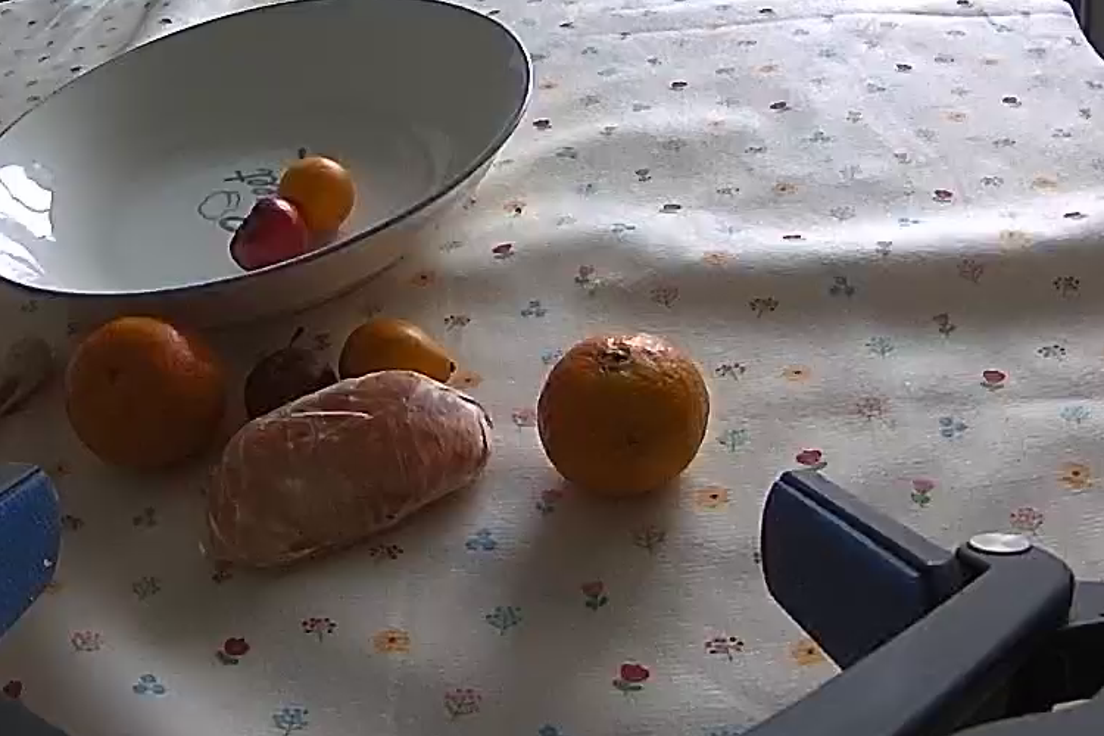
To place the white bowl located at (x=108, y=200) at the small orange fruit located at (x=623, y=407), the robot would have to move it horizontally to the right in the image.
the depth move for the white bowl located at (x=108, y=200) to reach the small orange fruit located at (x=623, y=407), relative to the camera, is closer
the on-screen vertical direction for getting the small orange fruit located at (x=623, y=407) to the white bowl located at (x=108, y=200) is up
